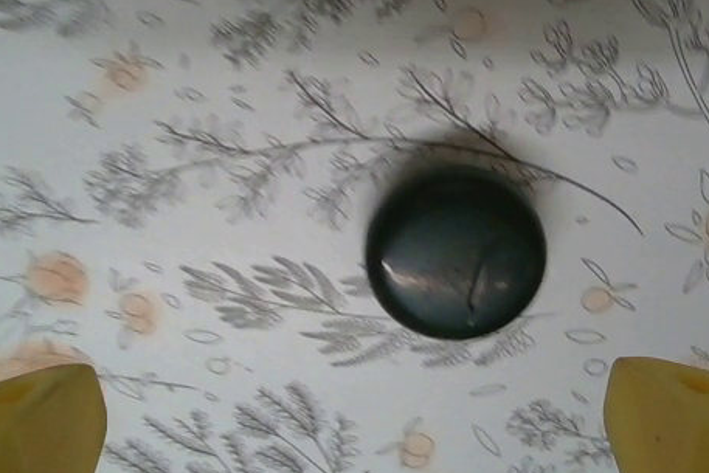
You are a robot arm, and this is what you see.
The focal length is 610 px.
sideways offset the glossy black round dome at 453,253 vs gripper
Best guess: 2.7 centimeters to the right.
Is the glossy black round dome at 453,253 beyond where the jaws end up after a 12 centimeters advance along their pointing direction?
no
